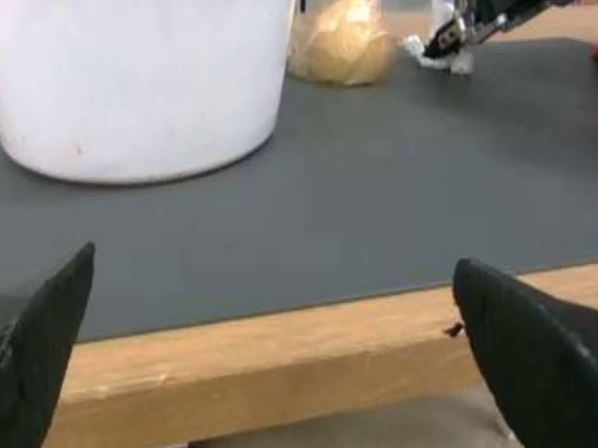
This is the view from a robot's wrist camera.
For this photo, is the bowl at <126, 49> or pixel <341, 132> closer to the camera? the bowl at <126, 49>
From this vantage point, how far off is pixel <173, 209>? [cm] ~23.5 centimeters
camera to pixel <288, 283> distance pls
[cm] ~19.4 centimeters
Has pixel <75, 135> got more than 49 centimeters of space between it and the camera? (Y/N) N
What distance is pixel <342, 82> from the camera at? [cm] ~42.7 centimeters
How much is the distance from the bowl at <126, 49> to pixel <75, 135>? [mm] ~45 millimeters
